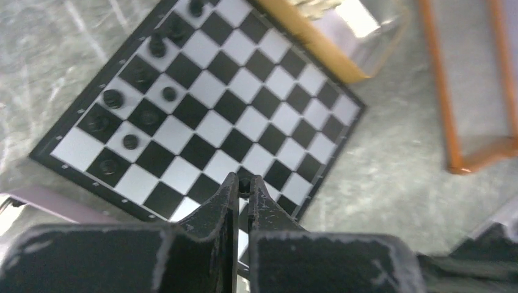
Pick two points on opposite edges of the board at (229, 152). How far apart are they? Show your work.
True size: about 28.0 cm
Endpoints: (114, 55), (302, 214)
Size in the image = sqrt((302 - 114)^2 + (214 - 55)^2) = 246 px
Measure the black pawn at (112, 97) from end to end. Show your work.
True size: about 2.0 cm
Endpoints: (111, 89), (115, 109)
Size in the image = sqrt((115 - 111)^2 + (109 - 89)^2) = 20 px
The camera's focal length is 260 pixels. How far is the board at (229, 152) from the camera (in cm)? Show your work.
Distance = focal length * true size / size in the image = 260 * 28.0 / 246 = 29.6 cm
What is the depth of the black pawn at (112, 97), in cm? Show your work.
Distance = focal length * true size / size in the image = 260 * 2.0 / 20 = 26.0 cm
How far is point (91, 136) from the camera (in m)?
0.26
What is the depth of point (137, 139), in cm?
27.1
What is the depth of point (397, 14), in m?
0.36
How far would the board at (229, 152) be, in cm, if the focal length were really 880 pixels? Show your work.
Distance = focal length * true size / size in the image = 880 * 28.0 / 246 = 100.2 cm
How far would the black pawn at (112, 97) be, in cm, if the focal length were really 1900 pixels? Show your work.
Distance = focal length * true size / size in the image = 1900 * 2.0 / 20 = 190.0 cm
